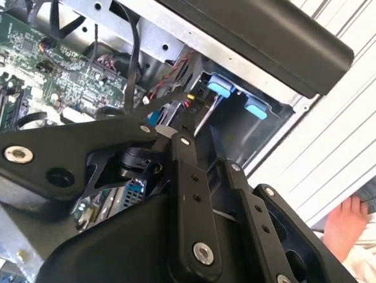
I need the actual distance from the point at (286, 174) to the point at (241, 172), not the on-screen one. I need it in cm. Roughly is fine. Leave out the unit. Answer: 32
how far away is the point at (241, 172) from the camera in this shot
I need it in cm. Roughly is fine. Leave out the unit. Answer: 12
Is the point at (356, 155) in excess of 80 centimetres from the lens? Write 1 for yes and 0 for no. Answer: 0
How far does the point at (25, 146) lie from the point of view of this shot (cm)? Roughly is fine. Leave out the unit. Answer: 7
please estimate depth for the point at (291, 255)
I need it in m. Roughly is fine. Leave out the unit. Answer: 0.10
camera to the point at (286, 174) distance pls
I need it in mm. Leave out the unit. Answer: 417
